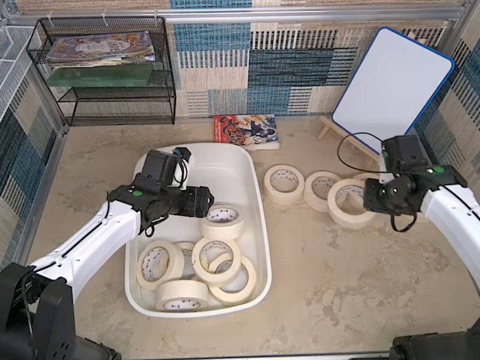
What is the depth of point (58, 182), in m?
1.095
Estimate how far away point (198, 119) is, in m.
1.271
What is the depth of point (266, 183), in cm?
103.3
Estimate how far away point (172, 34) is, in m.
1.031
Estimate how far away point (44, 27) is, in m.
0.959
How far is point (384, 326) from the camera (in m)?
0.827
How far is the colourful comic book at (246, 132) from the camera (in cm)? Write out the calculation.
Actual size: about 21.1 cm
Opposite edges: (213, 132), (278, 132)
Size in the image = 278 - 213 = 65 px
Focal length: about 370 px
Distance from the camera = focal length * actual size / size in the image = 370 * 21.1 / 65 = 120.1 cm
